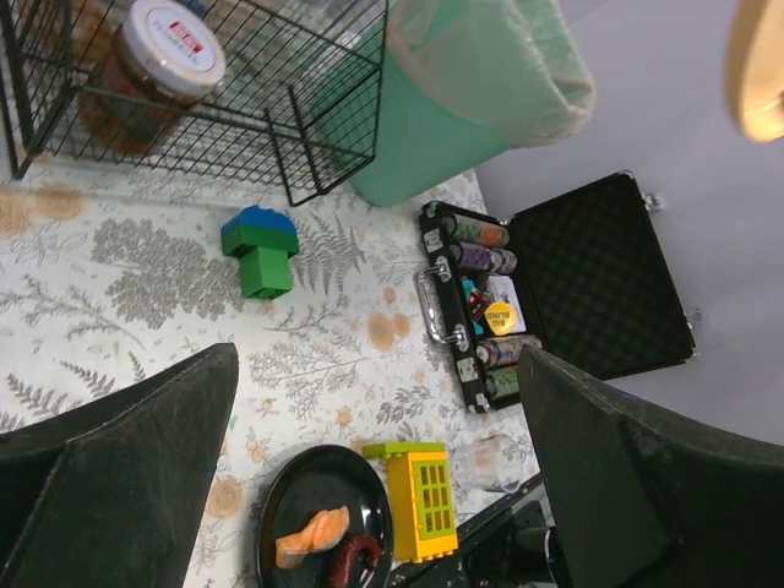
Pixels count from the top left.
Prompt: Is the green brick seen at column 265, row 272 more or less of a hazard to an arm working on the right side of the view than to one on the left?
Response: less

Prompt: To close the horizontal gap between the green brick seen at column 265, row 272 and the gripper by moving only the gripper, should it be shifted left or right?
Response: left

